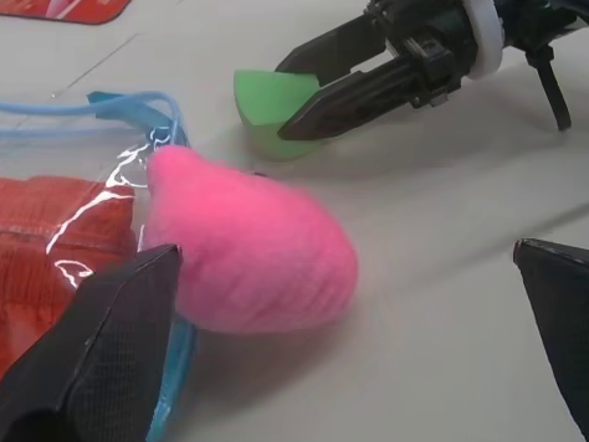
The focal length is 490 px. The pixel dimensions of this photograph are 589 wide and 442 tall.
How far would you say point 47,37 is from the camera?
37.4cm

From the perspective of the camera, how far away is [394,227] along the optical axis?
246mm

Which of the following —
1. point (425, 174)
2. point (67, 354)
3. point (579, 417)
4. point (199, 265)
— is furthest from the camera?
point (425, 174)

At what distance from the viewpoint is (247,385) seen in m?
0.209

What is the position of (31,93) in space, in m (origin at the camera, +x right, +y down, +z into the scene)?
(-0.182, -0.088, 0.337)

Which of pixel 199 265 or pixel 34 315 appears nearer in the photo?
pixel 199 265

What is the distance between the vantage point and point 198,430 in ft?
0.659

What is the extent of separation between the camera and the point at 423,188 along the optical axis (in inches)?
10.17

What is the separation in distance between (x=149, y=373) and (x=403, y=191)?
0.199m

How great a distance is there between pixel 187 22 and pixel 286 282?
271mm

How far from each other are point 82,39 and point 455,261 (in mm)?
315

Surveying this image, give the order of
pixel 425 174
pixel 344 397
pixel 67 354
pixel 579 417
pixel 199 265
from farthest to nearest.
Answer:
pixel 425 174 > pixel 344 397 > pixel 199 265 > pixel 579 417 > pixel 67 354

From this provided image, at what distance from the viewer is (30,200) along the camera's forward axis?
233 millimetres

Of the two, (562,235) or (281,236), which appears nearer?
(281,236)

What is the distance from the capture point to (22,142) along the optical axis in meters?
0.307

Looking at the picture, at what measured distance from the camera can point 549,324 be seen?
0.292ft

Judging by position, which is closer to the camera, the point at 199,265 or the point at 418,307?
the point at 199,265

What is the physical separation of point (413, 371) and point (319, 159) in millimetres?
125

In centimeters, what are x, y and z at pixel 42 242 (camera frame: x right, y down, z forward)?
(-11.2, 1.0, 21.7)

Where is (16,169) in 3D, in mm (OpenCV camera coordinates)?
(-168, -31, 294)

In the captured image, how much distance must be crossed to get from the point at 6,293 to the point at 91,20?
25.7 cm

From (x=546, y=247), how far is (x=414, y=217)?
15.8cm

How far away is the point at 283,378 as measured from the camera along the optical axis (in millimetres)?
209
